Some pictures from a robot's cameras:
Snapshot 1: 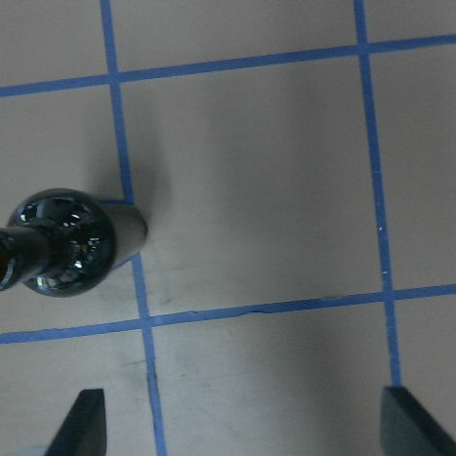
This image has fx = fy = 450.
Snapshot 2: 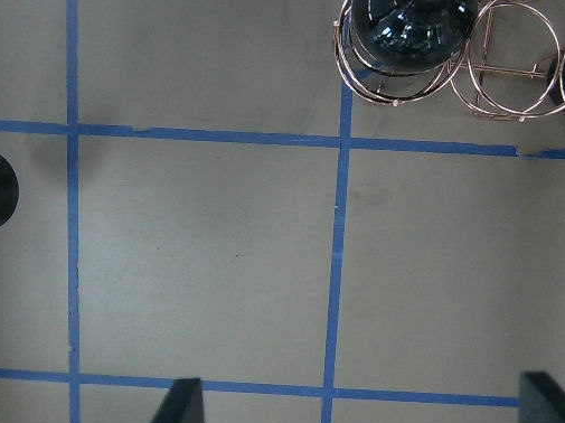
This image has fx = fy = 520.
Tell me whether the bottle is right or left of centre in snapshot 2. Right
